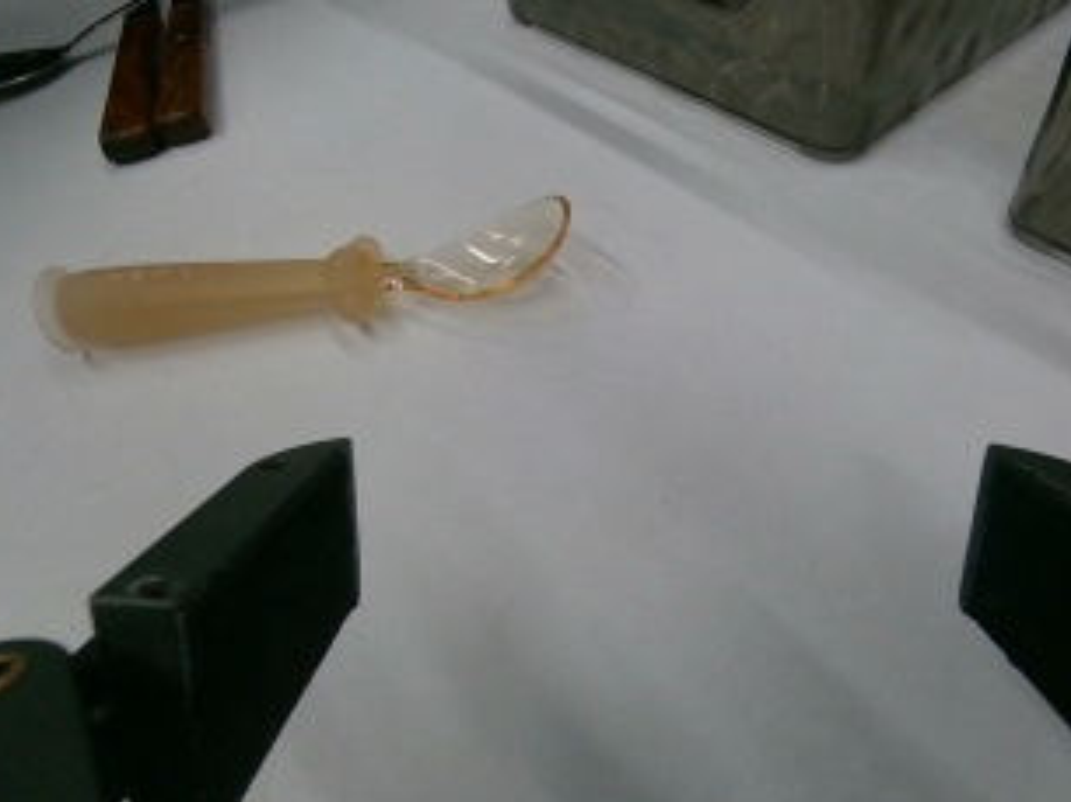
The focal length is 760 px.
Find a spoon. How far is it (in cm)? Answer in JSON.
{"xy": [127, 306], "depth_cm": 18.1}
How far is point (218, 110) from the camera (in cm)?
26.0
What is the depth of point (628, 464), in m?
0.154
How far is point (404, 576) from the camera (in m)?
0.144
